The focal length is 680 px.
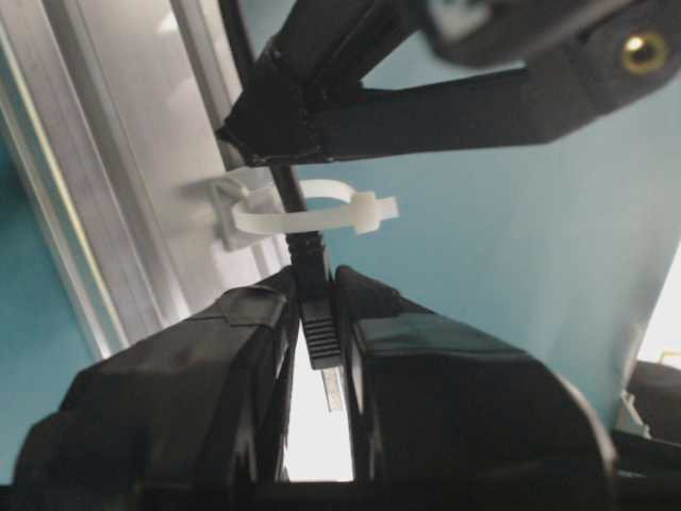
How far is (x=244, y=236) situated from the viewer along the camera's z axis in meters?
0.170

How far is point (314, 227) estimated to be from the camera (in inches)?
6.29

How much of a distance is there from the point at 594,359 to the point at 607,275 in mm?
43

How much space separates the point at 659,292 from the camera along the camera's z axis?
377mm

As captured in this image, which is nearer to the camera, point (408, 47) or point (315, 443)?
point (315, 443)

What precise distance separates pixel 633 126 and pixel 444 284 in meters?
0.163

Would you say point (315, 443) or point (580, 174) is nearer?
point (315, 443)

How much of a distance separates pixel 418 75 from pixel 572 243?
122 millimetres

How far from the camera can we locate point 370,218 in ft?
0.489

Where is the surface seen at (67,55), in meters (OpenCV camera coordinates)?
(-0.057, -0.043, 0.149)

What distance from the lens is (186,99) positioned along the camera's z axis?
0.548 feet

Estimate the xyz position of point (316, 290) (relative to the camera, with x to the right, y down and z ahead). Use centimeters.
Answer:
(-0.3, 0.9, 15.8)

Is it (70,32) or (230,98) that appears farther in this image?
(230,98)

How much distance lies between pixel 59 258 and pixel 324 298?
0.221 feet

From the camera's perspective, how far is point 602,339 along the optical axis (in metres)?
0.339

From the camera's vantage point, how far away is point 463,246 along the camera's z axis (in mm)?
271

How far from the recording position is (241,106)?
0.144m
